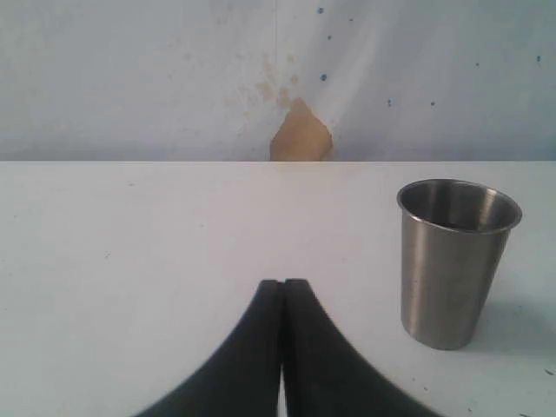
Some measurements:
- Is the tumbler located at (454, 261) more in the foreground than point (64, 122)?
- Yes.
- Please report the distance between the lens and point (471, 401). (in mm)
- Around 315 mm.
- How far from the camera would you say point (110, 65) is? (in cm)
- Around 71.7 cm.
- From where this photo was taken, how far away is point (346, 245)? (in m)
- Around 0.504 m.
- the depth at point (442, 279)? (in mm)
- Around 322 mm.
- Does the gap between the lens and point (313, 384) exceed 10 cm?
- No.
